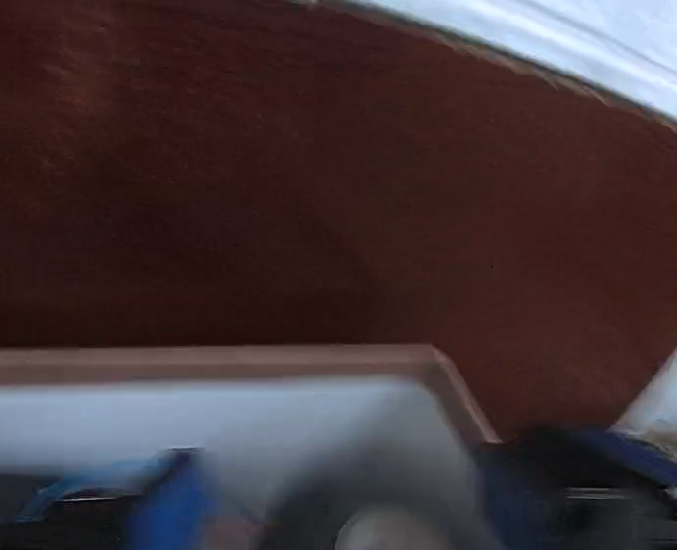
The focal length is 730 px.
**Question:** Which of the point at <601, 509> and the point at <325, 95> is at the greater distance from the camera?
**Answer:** point at <325, 95>

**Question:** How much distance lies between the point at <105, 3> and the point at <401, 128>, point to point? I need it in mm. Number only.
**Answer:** 103

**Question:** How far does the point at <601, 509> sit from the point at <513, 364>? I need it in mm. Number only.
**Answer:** 269

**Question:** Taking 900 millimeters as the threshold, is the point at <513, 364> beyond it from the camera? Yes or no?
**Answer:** no

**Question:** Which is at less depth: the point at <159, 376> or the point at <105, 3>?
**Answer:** point at <105, 3>

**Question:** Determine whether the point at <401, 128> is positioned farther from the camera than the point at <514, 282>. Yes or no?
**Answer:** no

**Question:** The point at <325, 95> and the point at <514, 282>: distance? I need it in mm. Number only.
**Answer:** 142

